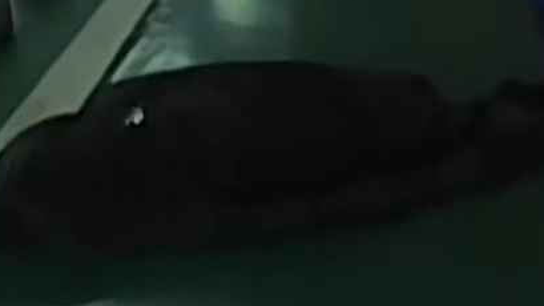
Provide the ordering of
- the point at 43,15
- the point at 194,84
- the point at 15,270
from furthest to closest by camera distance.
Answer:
1. the point at 43,15
2. the point at 194,84
3. the point at 15,270

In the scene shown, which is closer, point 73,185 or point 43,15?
point 73,185

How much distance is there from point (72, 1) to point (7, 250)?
623 mm

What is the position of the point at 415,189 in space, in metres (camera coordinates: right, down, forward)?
(0.085, 0.022, 0.597)

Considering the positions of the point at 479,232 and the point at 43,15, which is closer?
the point at 479,232

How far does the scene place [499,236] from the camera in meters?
0.63

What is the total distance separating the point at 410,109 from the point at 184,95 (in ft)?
0.49

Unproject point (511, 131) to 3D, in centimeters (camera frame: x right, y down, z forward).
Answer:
(15.9, -1.5, 66.9)

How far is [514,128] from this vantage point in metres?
0.67

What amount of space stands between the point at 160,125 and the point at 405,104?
15.8 centimetres

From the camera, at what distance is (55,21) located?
3.822ft

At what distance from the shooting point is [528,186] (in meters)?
0.62

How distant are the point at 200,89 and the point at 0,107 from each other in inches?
15.00

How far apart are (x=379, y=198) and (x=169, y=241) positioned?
12.8 cm

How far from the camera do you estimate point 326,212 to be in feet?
1.96

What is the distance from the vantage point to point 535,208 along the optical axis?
0.63m

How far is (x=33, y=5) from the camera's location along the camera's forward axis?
1.15 m

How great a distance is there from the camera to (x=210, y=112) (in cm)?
65.0

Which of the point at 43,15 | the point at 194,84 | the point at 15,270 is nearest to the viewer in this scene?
the point at 15,270

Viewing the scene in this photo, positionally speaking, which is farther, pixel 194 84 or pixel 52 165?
pixel 194 84

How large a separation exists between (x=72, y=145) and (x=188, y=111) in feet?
0.26

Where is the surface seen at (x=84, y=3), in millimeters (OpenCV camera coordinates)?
(-221, -176, 1187)

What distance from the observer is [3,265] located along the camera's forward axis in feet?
1.94
